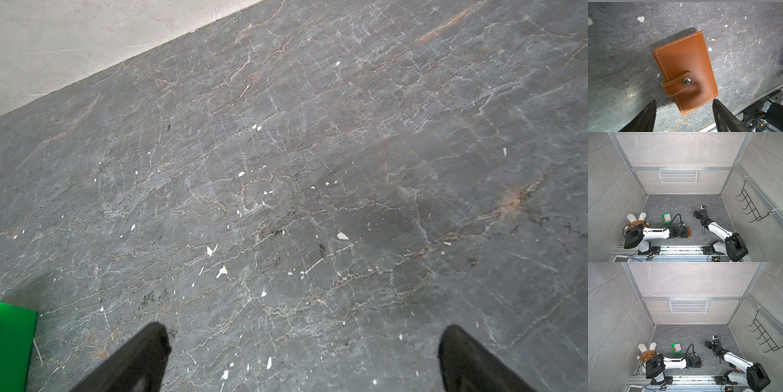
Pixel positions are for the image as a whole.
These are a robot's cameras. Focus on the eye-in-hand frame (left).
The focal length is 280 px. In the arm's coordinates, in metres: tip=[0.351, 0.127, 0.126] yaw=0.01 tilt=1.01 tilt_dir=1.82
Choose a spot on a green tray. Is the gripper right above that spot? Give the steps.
Green tray: pixel (11, 351)
Going straight down, the gripper lands at: (359, 338)
Error right in the image ≈ -0.335 m
Error up in the image ≈ -0.009 m
Image right, in the arm's axes = (cos(yaw), sin(yaw)) = (cos(0.01), sin(0.01)) = (1.000, 0.010)
Image up, in the arm's axes = (-sin(yaw), cos(yaw)) = (-0.010, 1.000)
Move = error right × image right + error up × image up = -0.335 × (1.000, 0.010) + (-0.009) × (-0.010, 1.000) = (-0.335, -0.012) m
Target = tip + move = (0.351, 0.127) + (-0.335, -0.012) = (0.016, 0.115) m
Distance to move = √((-0.335)² + (-0.012)²) = 0.335 m
Lined up (within 0.02 m)? 0.335 ≥ 0.02, so no
